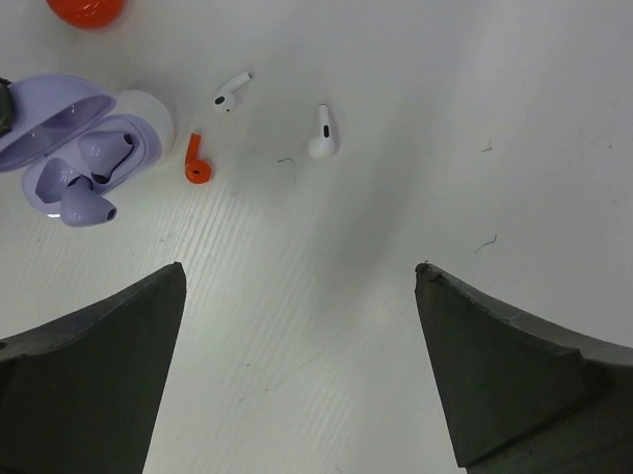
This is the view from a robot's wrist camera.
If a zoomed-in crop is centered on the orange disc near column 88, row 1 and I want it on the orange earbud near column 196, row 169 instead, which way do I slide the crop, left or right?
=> right
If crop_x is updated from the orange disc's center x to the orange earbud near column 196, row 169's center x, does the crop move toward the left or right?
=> right
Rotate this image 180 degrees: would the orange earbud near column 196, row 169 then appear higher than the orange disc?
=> yes
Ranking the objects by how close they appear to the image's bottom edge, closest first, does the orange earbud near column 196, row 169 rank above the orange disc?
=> yes
